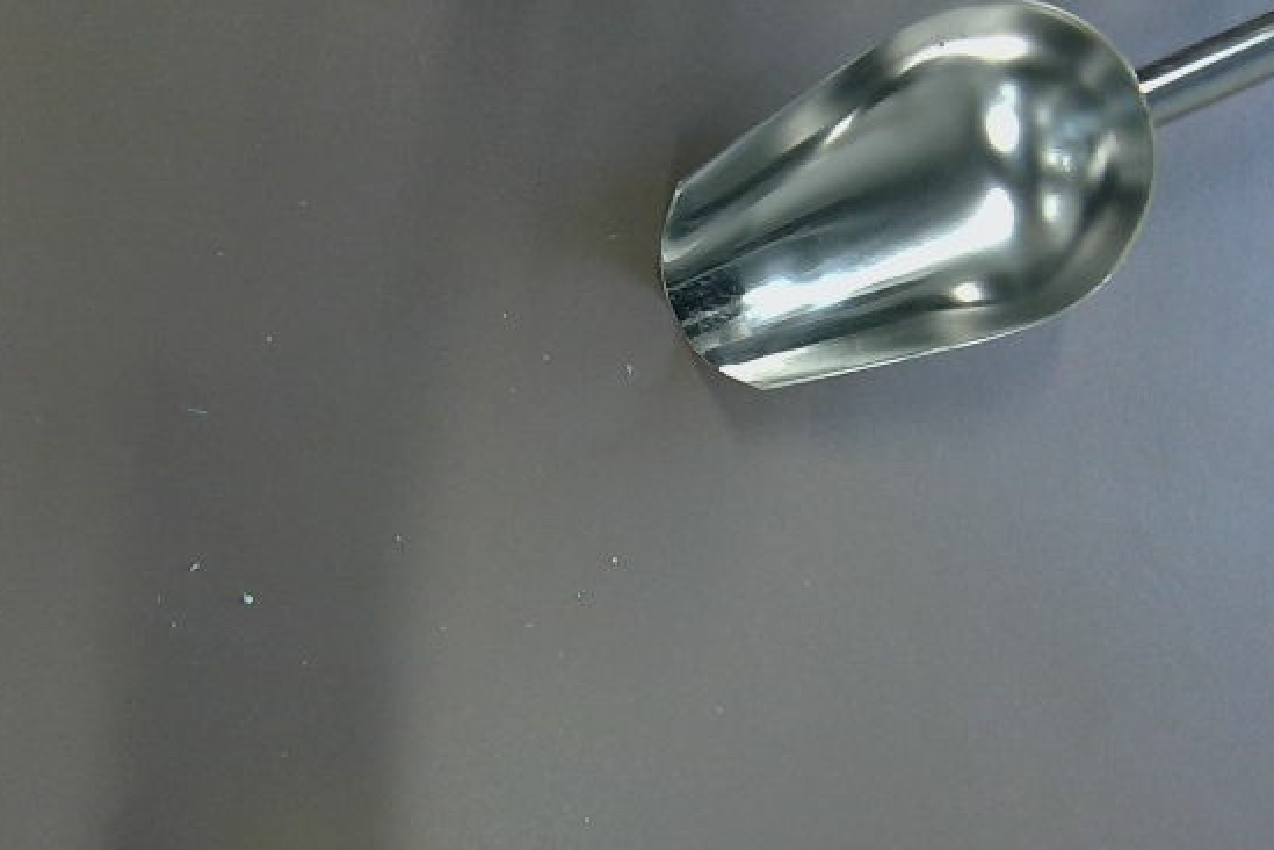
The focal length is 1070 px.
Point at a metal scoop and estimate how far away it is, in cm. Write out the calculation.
Location: (940, 198)
Opposite edges: (942, 11), (1108, 277)
Apparent span = √((1108 − 942)² + (277 − 11)²) = 314 px
Actual span ≈ 9.4 cm
Depth = focal length × actual span / apparent span = 1070 × 9.4 / 314 = 32.0 cm
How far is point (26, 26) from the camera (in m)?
0.333
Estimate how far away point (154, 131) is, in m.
0.337
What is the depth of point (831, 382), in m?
0.356
